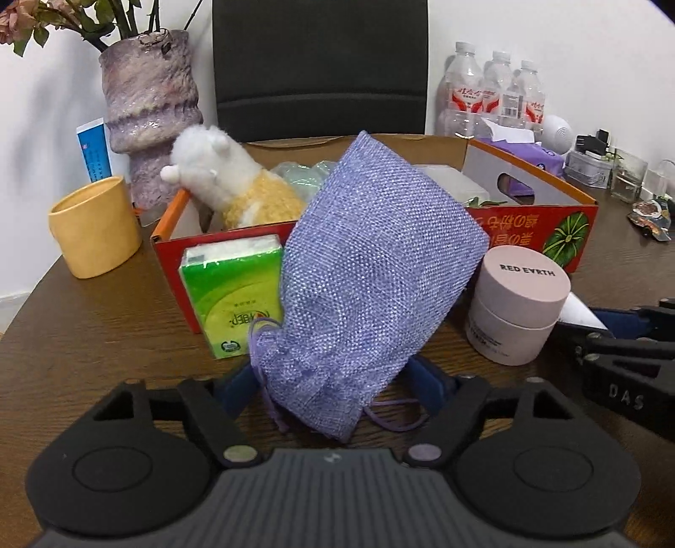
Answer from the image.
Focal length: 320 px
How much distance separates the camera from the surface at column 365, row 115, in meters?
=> 0.338
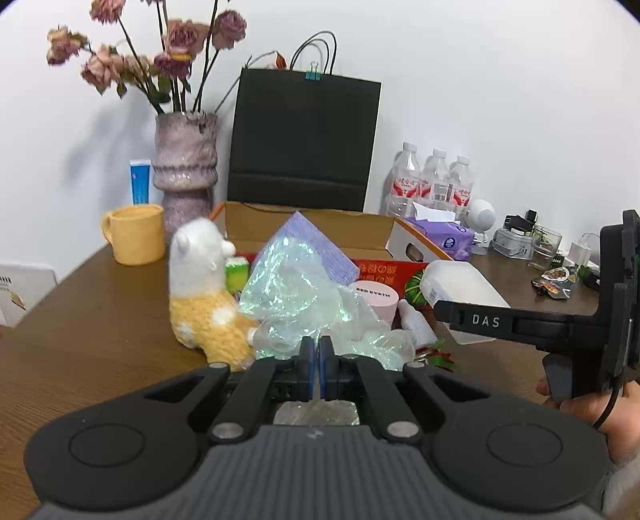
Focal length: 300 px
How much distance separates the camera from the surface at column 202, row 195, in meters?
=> 0.546
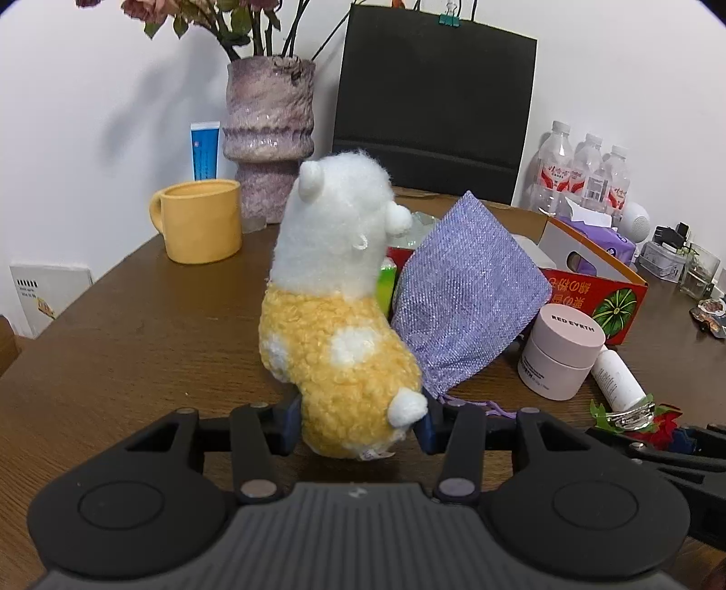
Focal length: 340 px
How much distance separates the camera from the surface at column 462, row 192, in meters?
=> 0.425
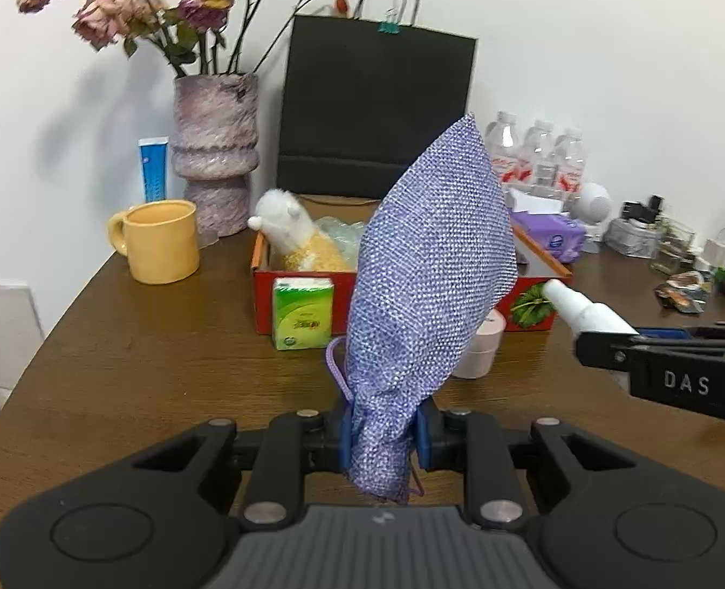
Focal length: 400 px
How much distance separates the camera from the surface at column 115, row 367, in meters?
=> 0.317
